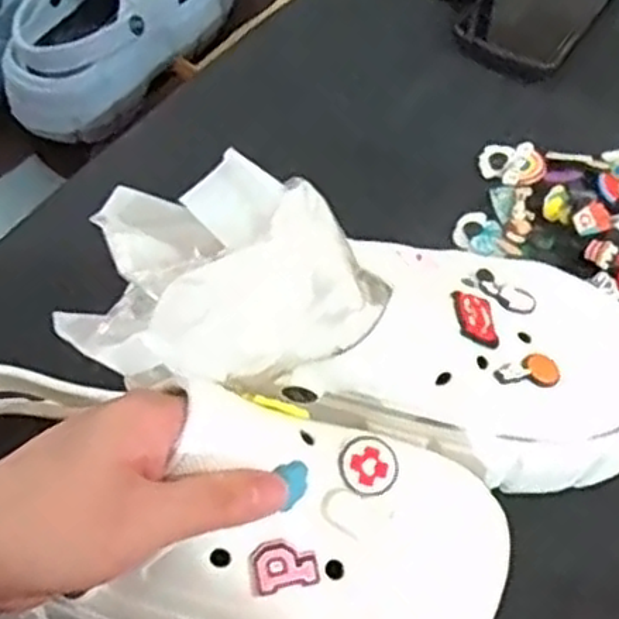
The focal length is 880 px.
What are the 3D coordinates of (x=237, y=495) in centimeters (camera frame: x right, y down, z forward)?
(-2.6, 6.7, 31.9)

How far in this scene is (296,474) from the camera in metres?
0.344

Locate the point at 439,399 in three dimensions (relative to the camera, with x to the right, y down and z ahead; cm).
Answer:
(5.5, 3.8, 37.9)

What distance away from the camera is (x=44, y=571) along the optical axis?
0.303m

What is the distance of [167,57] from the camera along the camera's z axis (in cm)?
71.1

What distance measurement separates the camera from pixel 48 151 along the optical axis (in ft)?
2.482

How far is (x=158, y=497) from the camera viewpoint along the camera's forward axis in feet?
1.009

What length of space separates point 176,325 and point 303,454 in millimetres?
74

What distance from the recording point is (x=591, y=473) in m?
0.412

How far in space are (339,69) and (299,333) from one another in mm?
274

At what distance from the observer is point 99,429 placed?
1.038 feet

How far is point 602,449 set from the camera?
1.299ft

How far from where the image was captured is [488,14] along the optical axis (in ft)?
2.142

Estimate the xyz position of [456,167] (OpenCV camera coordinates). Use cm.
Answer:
(9.0, -8.8, 54.4)

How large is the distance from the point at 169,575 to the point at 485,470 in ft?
0.494
